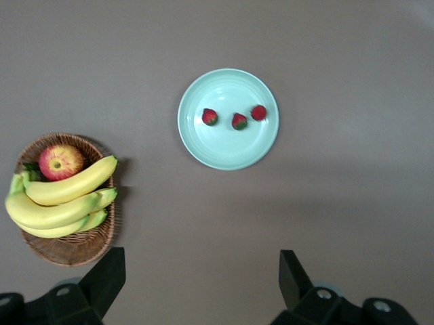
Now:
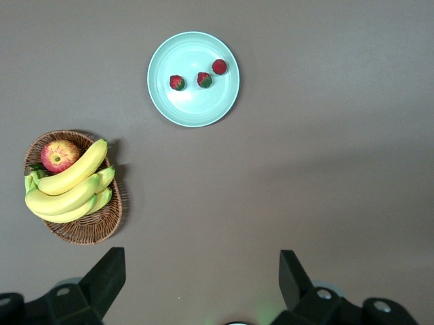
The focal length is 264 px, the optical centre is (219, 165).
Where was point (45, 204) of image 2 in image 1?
[28, 213]
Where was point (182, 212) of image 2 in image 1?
[176, 254]
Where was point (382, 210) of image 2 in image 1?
hidden
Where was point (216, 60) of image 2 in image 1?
[257, 105]
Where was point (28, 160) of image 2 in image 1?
[23, 157]
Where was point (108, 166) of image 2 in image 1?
[111, 186]
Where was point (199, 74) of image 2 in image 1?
[236, 114]
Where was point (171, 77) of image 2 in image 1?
[205, 110]
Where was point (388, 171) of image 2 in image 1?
[405, 264]
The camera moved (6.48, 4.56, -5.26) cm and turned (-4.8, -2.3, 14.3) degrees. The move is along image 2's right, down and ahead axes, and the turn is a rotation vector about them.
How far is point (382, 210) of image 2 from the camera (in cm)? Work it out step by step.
Match in image 1: hidden, so can't triangulate
Depth ≈ 63.7 cm
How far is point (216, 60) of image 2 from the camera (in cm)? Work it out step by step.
Match in image 1: (257, 105)
Lens distortion: small
Without the rotation = (257, 105) rotated by (4.8, 2.3, -14.3) degrees = (250, 72)
Shift in x = 250 - 216 = 34 px
Pixels from centre = 250 - 219 = 31 px
Depth = (focal length * move right - pixels from centre * move ahead) / shift = (264 * 6.48 - 31 * (-5.26)) / 34 = (1710.72 - (-163.06)) / 34 = 1873.78 / 34 = 55.1 cm
